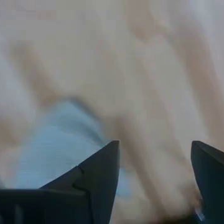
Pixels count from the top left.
to point at the pale blue cloth at x=58, y=152 how must the gripper move in left right and up down
=> 13.8 cm to the left; 12.0 cm down
Estimate how much forward motion is left before the fingertips draw even with the pale blue cloth at x=58, y=152.
=> 18.8 cm
